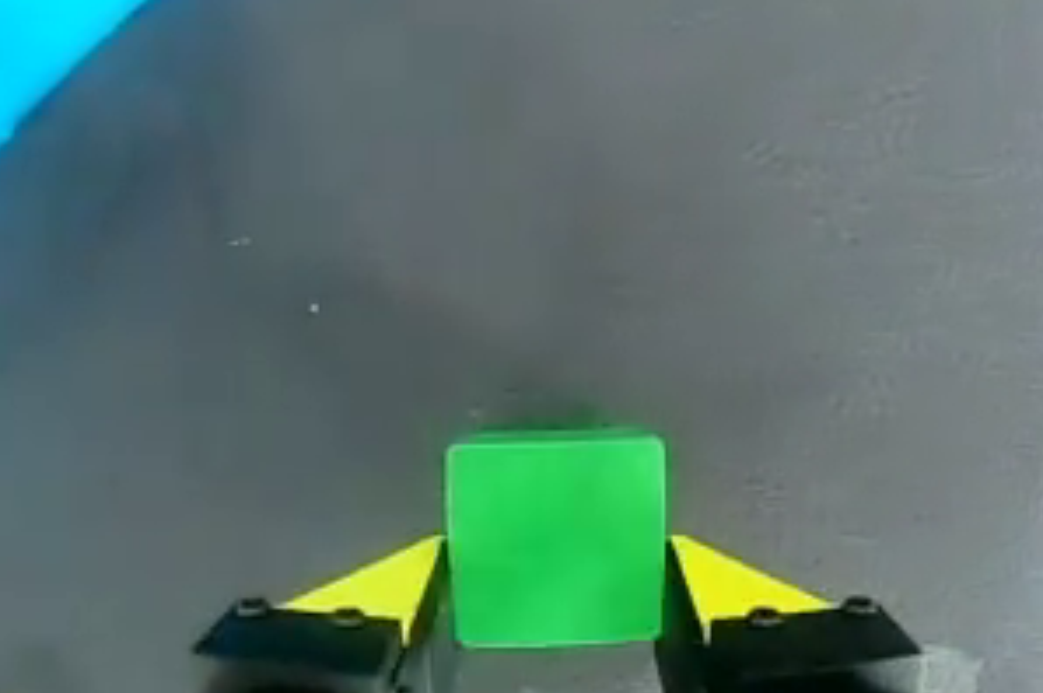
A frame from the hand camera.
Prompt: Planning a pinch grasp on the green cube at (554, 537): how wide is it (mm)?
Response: Best guess: 30 mm.

